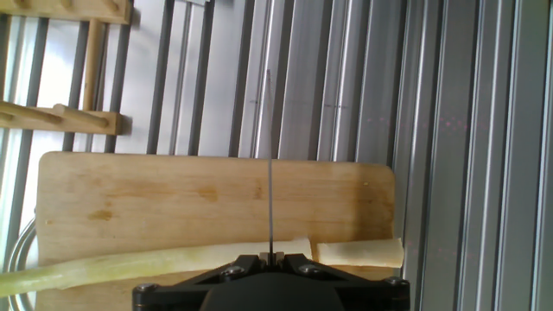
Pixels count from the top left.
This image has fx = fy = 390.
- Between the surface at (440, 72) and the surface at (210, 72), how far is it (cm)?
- Roughly 23.5 centimeters
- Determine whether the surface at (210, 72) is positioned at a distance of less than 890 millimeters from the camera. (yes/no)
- Yes
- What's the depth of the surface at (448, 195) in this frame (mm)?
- Roughly 395 millimeters
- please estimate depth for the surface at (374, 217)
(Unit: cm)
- Roughly 37.3 centimeters
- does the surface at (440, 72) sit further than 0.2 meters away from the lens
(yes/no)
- Yes
